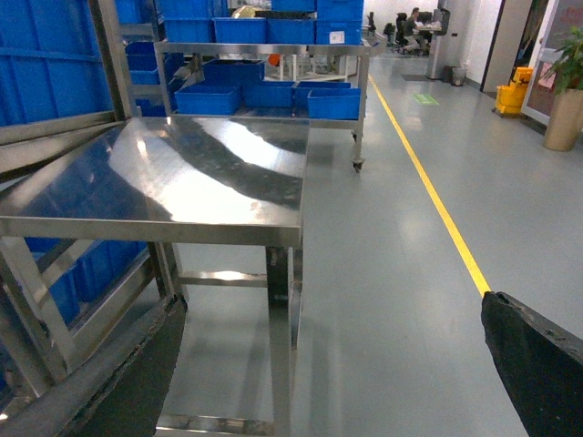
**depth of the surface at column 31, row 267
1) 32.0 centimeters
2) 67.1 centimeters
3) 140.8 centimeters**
2)

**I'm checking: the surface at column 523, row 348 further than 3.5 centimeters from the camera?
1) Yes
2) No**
1)

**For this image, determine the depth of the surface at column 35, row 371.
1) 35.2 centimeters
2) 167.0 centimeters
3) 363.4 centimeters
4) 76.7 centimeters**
4)

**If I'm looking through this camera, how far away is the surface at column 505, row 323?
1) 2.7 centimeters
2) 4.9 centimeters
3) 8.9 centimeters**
3)

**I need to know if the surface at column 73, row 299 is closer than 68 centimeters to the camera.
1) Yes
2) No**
2)

